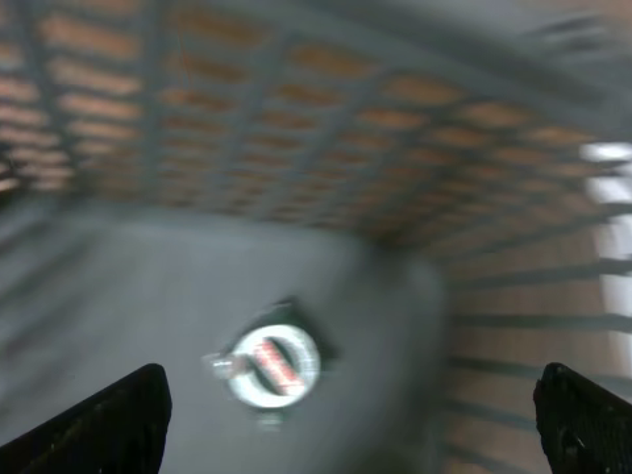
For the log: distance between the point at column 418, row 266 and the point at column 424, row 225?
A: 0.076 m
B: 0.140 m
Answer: A
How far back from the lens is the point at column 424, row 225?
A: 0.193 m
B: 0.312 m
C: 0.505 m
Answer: B
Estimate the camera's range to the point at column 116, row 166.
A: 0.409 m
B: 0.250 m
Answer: B
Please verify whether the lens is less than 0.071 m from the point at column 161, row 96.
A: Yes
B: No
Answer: B
